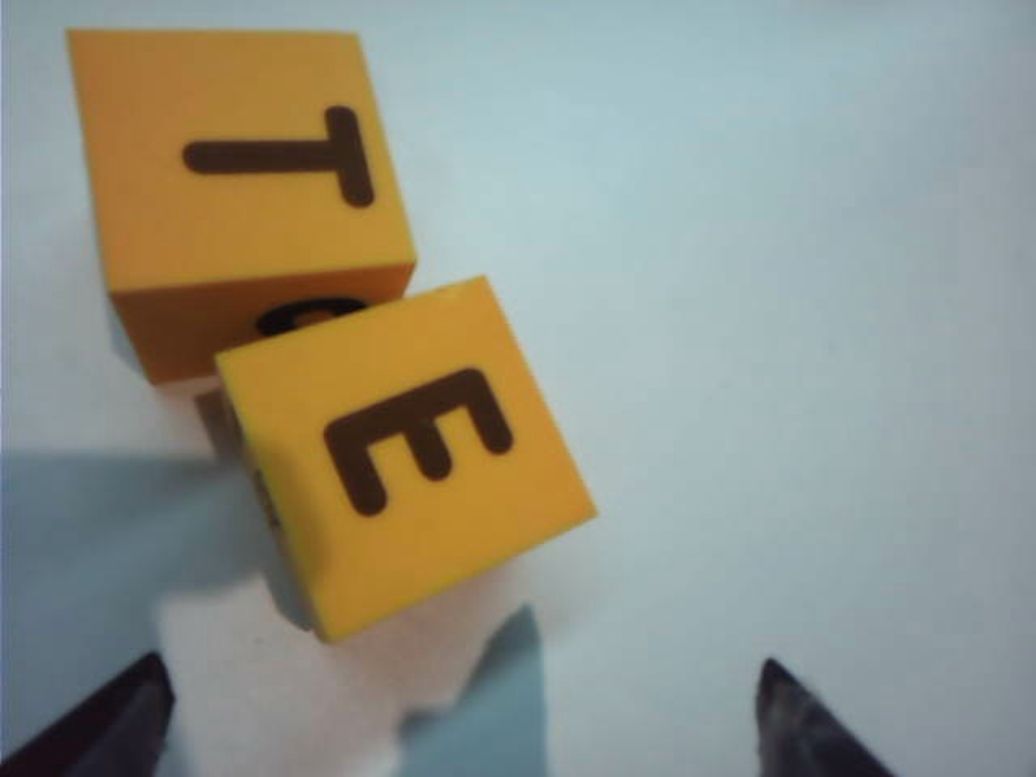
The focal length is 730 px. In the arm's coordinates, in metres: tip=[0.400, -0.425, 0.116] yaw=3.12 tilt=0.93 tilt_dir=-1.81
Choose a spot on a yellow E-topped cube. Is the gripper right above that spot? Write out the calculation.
Yellow E-topped cube: at (403, 463)
Going straight down, the gripper lands at: (391, 686)
Offset right in the image ≈ -0.008 m
Offset up in the image ≈ 0.033 m
Image right, in the arm's axes = (cos(yaw), sin(yaw)) = (cos(3.12), sin(3.12)) = (-1.000, 0.022)
Image up, in the arm's axes = (-sin(yaw), cos(yaw)) = (-0.022, -1.000)
Move = offset right × image right + offset up × image up = -0.008 × (-1.000, 0.022) + 0.033 × (-0.022, -1.000) = (0.007, -0.033) m
New position = tip + move = (0.400, -0.425) + (0.007, -0.033) = (0.407, -0.458) m
Distance to move = √(0.007² + (-0.033)²) = 0.034 m
Lined up (within 0.02 m)? 0.034 ≥ 0.02, so no
